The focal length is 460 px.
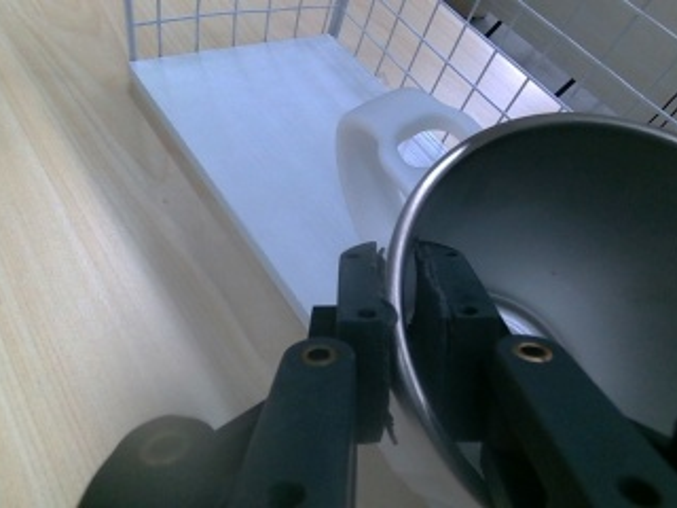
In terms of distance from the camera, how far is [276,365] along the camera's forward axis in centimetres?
20.3

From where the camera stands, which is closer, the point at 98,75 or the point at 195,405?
the point at 195,405

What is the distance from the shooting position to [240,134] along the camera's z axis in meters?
0.261

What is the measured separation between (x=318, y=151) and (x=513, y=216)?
0.145 metres

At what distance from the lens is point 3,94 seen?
0.835 feet

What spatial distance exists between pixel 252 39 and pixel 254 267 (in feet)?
0.650

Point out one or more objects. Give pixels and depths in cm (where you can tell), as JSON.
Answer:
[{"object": "steel cup", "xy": [595, 276], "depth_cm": 15.5}, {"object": "white handle", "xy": [386, 136]}]

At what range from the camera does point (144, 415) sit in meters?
0.179

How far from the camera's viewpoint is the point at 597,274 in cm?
15.4

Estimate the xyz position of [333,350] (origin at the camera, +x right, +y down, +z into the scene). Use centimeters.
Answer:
(-0.1, 1.5, 7.1)

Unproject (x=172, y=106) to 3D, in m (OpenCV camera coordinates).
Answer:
(-0.092, -0.082, 0.260)

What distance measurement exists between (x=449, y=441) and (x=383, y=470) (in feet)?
0.424

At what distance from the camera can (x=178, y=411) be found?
183 millimetres

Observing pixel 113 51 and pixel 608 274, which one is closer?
pixel 608 274

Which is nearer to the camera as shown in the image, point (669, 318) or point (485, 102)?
point (669, 318)

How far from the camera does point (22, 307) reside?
19.1 cm

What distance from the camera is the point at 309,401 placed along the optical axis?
60 mm

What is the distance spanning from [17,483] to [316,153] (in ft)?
0.650
